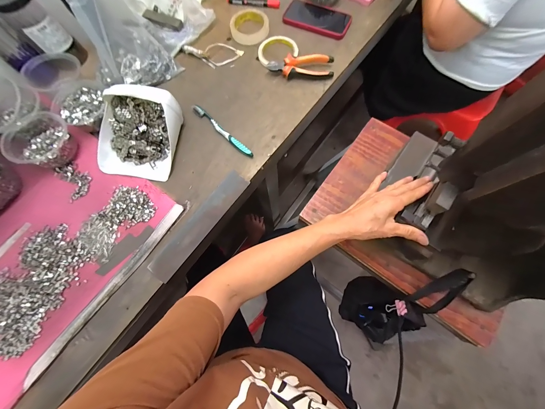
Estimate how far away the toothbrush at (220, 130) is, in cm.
51.2
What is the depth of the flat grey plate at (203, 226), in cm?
45.7
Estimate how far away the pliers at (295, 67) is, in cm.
54.3
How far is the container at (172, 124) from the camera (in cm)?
47.2
